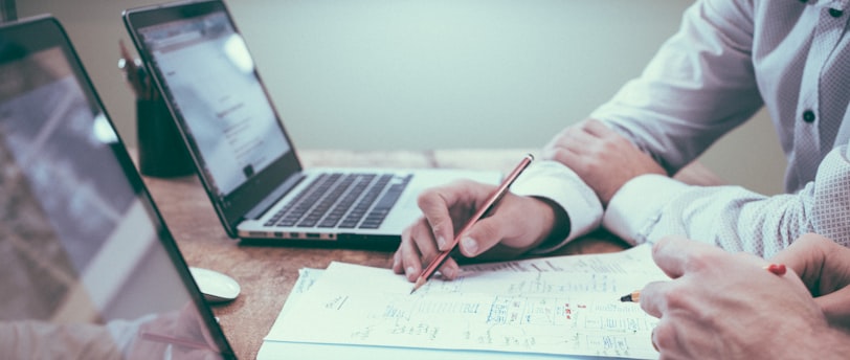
From the camera, how far is the pen at x=770, y=268? Use centimetres. Number only.
67.2
how far is it the shirt cuff at x=561, y=196 to the laptop screen at x=217, y=96
Use centimetres. Number only.
36.8
is the shirt cuff at x=561, y=196 thinner than 20 centimeters across
Write 1 for yes and 0 for no.
1
